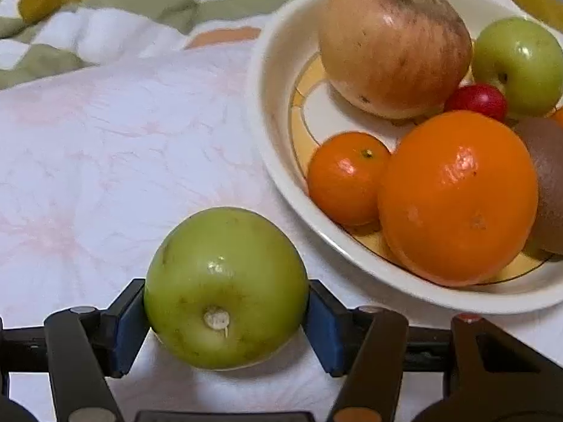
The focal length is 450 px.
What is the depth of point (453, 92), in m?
0.185
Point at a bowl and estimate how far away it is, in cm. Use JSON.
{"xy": [295, 111], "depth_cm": 21.9}
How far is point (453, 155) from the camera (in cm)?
12.7
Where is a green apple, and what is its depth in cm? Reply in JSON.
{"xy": [224, 296], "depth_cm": 11.5}
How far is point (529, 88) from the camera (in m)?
0.178
